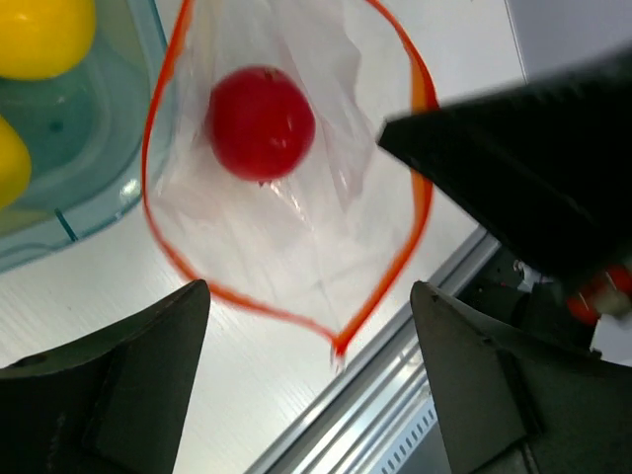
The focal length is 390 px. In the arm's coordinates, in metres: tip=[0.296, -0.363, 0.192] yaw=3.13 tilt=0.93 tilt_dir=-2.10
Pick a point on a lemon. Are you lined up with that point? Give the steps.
Lemon: at (46, 35)
Where the gripper would land if it went straight down: (185, 245)
Error right in the picture: about -0.082 m
Error up in the picture: about 0.114 m
Picture right, in the arm's axes = (cos(yaw), sin(yaw)) = (cos(3.13), sin(3.13)) = (-1.000, 0.012)
Picture up, in the arm's axes = (-sin(yaw), cos(yaw)) = (-0.012, -1.000)
Move = error right * picture right + error up * picture up = -0.082 * (-1.000, 0.012) + 0.114 * (-0.012, -1.000) = (0.081, -0.115) m
Target = tip + move = (0.296, -0.363) + (0.081, -0.115) = (0.377, -0.478) m
Length of the move = sqrt(0.081^2 + (-0.115)^2) = 0.141 m
Lined up (within 0.02 m)? 0.141 >= 0.02, so no
